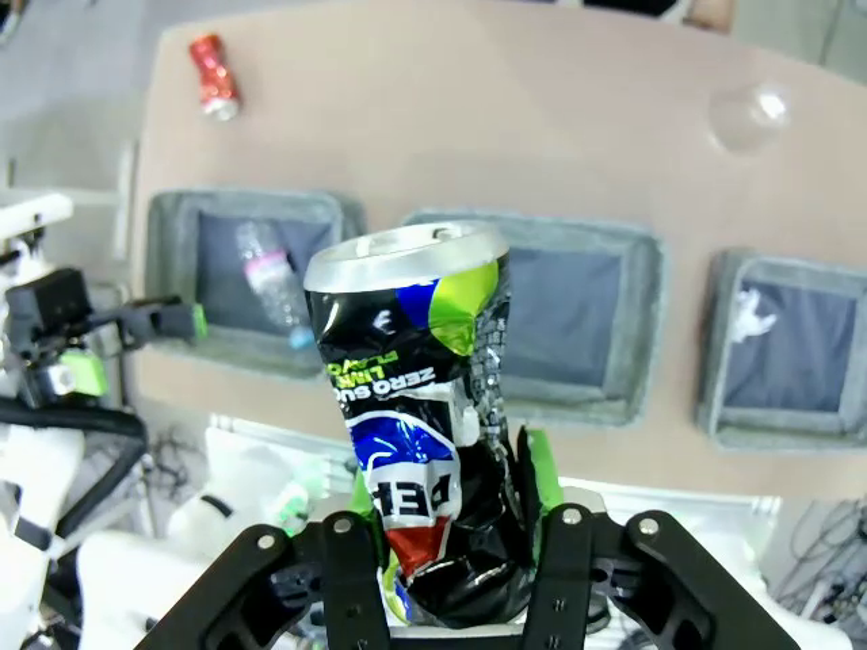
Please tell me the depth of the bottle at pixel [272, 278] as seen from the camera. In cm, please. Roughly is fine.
59
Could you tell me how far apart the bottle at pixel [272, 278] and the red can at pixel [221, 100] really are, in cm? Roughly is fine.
25
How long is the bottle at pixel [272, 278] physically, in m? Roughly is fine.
0.17
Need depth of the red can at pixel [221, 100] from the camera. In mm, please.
565
